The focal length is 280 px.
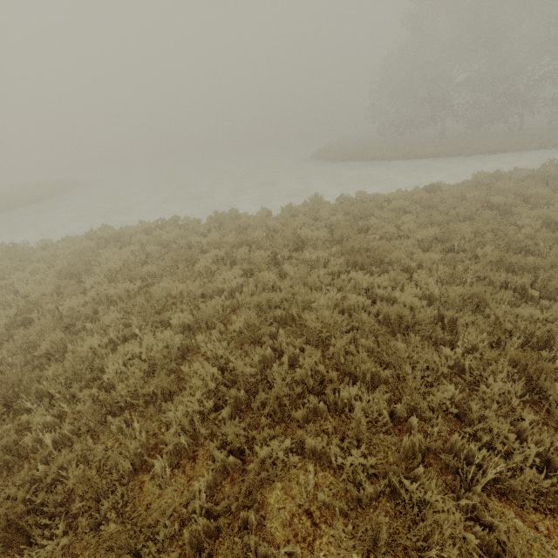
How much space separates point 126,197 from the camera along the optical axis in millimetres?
22344

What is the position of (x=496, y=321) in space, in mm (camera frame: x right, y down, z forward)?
(3472, 675, 4453)

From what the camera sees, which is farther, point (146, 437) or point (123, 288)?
point (123, 288)

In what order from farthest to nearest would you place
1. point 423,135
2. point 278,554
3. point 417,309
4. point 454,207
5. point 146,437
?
1. point 423,135
2. point 454,207
3. point 417,309
4. point 146,437
5. point 278,554

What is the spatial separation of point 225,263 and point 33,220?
17450 mm

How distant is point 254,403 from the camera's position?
3906 millimetres

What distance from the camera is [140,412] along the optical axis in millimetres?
4090

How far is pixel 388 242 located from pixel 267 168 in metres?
24.3

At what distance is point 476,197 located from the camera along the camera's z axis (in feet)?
33.0

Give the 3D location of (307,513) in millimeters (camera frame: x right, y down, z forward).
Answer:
(288, 2385, 2832)

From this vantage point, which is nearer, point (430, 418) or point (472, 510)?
point (472, 510)

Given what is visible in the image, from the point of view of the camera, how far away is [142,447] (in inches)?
134

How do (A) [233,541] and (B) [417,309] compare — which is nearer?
(A) [233,541]

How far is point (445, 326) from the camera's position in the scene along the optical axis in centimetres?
508

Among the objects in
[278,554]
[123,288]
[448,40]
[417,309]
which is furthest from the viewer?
[448,40]

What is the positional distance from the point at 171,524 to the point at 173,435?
823 mm

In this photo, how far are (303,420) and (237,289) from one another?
367 centimetres

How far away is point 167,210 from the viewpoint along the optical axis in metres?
17.2

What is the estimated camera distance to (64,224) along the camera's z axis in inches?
641

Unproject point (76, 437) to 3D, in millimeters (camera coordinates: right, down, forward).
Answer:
(-2586, 2018, 3559)

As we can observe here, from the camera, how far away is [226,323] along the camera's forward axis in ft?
19.0
